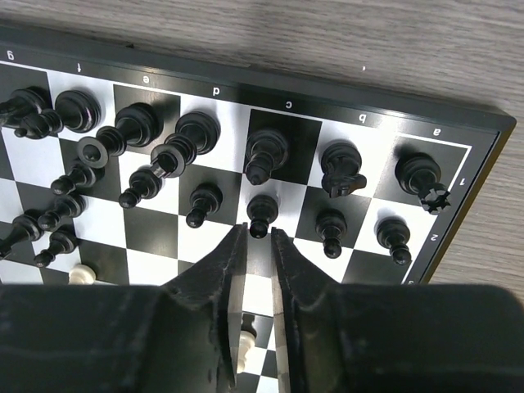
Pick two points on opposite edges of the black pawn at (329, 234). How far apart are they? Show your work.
Physical size: about 1.3 cm
Opposite edges: (318, 234), (345, 234)
Apparent size = 345 - 318 = 27 px
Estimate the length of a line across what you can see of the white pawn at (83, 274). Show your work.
Physical size: about 1.5 cm
Opposite edges: (69, 274), (95, 274)
Apparent size = 95 - 69 = 26 px
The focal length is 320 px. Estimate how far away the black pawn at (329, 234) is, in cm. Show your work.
Distance from the camera = focal length * physical size / apparent size = 320 * 1.3 / 27 = 15.4 cm
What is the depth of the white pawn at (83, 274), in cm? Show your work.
Distance from the camera = focal length * physical size / apparent size = 320 * 1.5 / 26 = 18.5 cm
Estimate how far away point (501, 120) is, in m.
0.13
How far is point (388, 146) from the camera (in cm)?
13.9
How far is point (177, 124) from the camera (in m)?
0.14
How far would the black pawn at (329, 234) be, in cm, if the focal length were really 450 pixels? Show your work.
Distance from the camera = focal length * physical size / apparent size = 450 * 1.3 / 27 = 21.7 cm
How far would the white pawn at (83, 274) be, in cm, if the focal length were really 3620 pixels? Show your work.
Distance from the camera = focal length * physical size / apparent size = 3620 * 1.5 / 26 = 208.8 cm
